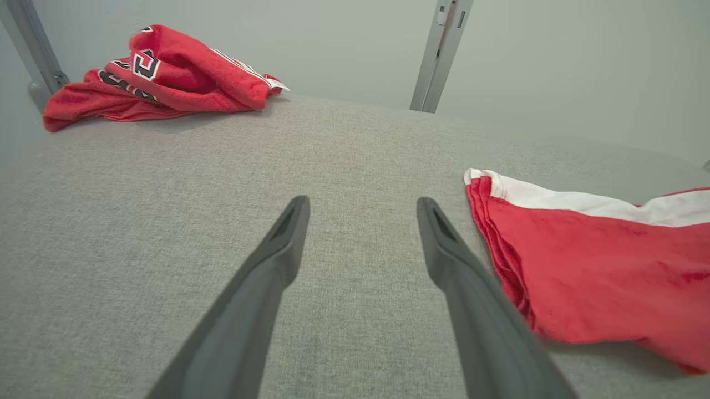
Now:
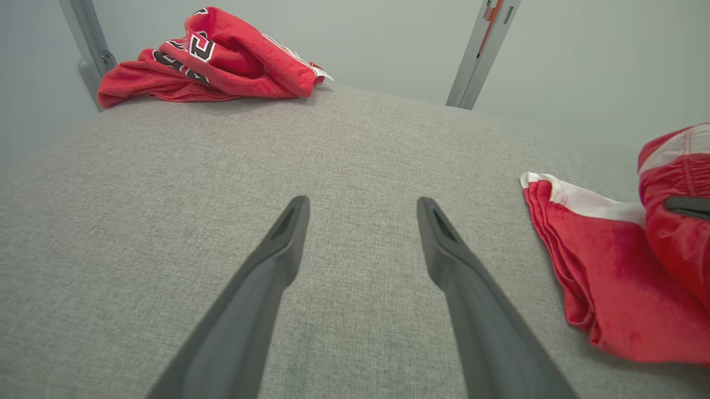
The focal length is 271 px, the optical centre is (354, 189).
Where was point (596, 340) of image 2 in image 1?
[532, 326]
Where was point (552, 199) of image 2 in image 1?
[493, 194]
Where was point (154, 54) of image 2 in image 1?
[100, 75]
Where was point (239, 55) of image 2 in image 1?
[188, 71]
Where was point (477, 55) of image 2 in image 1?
[436, 55]
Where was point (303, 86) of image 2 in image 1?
[256, 98]
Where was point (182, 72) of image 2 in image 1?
[129, 91]
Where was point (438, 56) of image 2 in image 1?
[397, 61]
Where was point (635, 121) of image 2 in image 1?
[587, 113]
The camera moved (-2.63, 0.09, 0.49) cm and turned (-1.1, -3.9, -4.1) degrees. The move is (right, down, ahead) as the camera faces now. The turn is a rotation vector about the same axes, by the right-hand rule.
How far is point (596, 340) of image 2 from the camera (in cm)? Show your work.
Match in image 1: (532, 326)
Lens distortion: too large to triangulate
Depth ≈ 15.2 cm
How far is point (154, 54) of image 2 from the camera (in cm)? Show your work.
Match in image 1: (100, 75)
Lens distortion: too large to triangulate
Depth ≈ 30.6 cm
